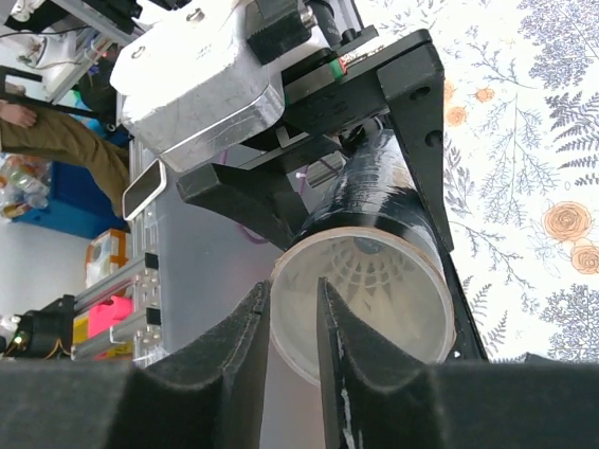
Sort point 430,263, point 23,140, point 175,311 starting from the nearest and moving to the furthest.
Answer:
point 430,263, point 175,311, point 23,140

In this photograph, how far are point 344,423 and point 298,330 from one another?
89 mm

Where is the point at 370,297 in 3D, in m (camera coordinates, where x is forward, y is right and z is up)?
(0.162, 0.028, -0.028)

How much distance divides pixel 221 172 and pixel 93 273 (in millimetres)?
2339

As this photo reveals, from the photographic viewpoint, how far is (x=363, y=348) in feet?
0.281

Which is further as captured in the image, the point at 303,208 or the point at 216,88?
the point at 303,208

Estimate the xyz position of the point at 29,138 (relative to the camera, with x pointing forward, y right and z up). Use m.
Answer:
(1.595, -1.044, 0.333)

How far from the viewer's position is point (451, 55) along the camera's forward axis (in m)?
0.523

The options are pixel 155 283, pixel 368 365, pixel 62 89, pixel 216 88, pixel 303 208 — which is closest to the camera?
pixel 368 365

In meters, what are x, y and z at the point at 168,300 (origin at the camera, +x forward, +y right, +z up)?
(0.731, -0.232, -0.134)

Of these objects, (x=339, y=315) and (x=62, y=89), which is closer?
(x=339, y=315)

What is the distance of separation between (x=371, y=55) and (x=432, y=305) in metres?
0.094

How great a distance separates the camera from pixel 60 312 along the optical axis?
876mm

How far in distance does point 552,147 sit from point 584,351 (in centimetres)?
20.0

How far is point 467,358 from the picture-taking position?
16.45 inches

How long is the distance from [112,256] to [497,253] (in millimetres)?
2094

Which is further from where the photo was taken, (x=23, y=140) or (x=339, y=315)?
(x=23, y=140)

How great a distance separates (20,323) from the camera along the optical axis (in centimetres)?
82.9

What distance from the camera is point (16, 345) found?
809 millimetres

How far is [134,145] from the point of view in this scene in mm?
963

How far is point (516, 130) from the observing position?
44.9 cm

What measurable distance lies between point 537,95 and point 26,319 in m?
0.966

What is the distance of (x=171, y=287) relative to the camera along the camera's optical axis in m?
0.735
